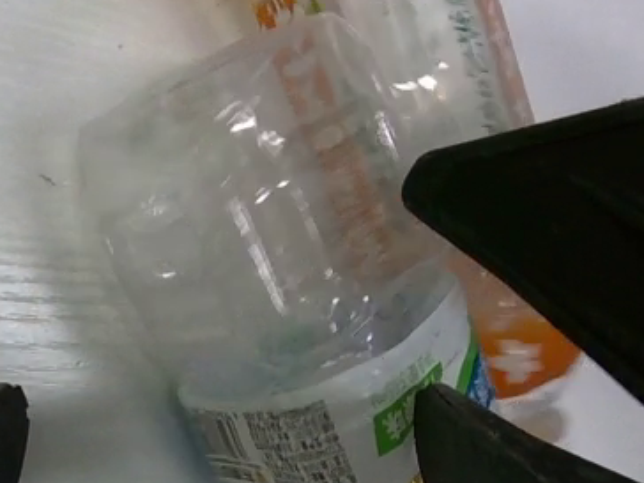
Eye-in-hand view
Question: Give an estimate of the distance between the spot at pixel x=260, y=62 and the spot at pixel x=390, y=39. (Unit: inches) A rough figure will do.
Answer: 1 in

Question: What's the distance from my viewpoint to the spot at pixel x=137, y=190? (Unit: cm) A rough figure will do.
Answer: 16 cm

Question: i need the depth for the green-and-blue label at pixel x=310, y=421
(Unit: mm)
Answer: 137 mm

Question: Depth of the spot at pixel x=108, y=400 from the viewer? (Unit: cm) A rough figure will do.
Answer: 16 cm

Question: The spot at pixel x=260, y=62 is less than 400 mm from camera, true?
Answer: yes

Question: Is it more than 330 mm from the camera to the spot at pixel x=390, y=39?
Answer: no

